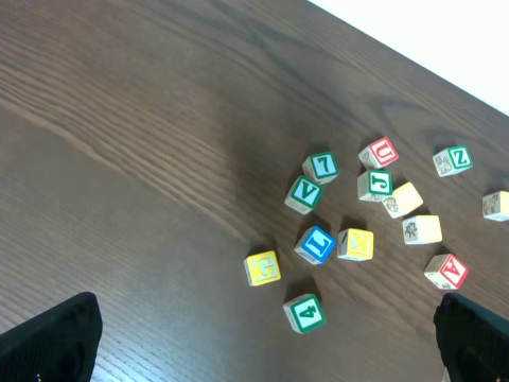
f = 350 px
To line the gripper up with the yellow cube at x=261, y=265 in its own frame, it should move 4 mm to the left and 152 mm down.
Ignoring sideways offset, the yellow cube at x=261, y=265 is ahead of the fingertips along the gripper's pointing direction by 213 mm.
